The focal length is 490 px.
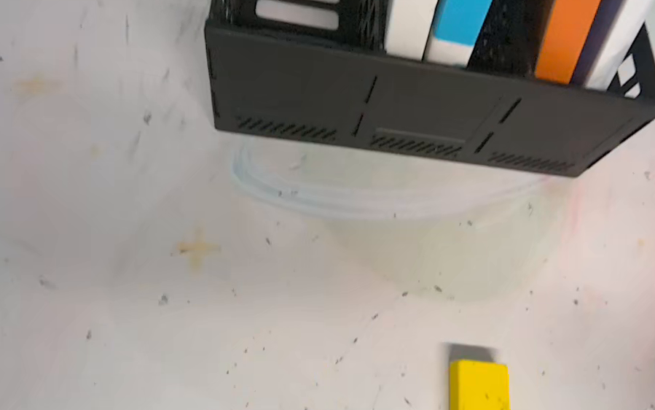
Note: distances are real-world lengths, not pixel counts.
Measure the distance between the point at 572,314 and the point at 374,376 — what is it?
0.13m

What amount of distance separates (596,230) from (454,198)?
0.10 m

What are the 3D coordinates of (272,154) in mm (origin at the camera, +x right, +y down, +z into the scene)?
(-33, -30, 311)

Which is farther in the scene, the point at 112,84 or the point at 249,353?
the point at 112,84

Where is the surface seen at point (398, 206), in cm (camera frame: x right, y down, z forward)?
(4.6, 0.1, 30.9)

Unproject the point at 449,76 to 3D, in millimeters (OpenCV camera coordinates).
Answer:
(64, -63, 247)

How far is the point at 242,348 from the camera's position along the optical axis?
0.900 ft

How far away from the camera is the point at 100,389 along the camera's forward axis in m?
0.26

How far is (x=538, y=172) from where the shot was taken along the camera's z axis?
330mm

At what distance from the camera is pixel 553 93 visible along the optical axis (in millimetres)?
251

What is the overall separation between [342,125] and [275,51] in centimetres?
7.0

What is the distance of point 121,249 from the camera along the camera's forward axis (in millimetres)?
283

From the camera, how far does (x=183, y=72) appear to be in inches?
12.61

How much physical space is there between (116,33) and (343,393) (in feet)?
0.82

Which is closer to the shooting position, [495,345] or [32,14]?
[495,345]

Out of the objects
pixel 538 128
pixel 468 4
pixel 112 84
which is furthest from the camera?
pixel 112 84

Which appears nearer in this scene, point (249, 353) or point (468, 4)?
point (468, 4)

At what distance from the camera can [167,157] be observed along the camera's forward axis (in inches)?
11.86

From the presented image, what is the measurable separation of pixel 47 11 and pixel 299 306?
0.772 feet

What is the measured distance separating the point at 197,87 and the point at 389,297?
17.2cm

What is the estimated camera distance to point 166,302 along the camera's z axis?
27.7cm

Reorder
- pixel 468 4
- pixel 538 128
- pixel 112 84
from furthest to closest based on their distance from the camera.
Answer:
pixel 112 84, pixel 538 128, pixel 468 4

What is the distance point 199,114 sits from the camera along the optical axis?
313 millimetres
